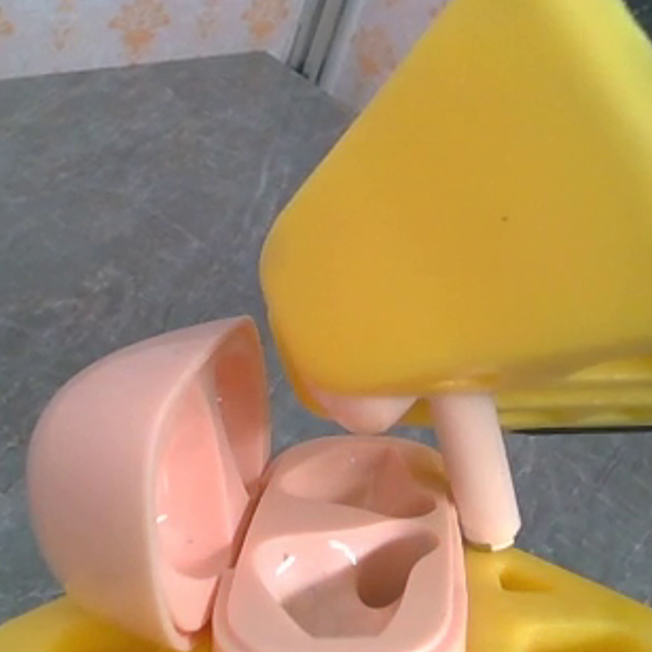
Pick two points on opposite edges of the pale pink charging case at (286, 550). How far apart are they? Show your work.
True size ≈ 3.5 cm
Edges: (44, 554), (463, 548)
Size in the image = √((463 - 44)² + (554 - 548)²) = 419 px
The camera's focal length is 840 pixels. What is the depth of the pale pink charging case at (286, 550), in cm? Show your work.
Depth = focal length × true size / size in the image = 840 × 3.5 / 419 = 7.0 cm
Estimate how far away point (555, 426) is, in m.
0.103
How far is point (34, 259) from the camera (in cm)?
45.1
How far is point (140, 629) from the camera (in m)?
0.063
